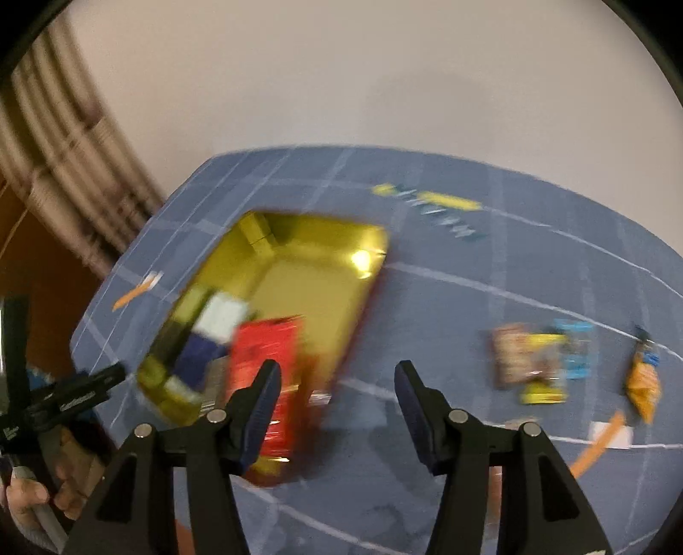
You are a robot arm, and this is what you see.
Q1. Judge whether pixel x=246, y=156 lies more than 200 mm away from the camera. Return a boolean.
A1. True

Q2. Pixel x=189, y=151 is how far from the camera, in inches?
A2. About 23.1 in

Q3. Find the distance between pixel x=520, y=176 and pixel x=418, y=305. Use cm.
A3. About 29.7 cm

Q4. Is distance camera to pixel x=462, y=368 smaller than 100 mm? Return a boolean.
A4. False

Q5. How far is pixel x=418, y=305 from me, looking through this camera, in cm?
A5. About 23.7 cm

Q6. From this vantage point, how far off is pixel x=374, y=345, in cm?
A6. About 22.4 cm

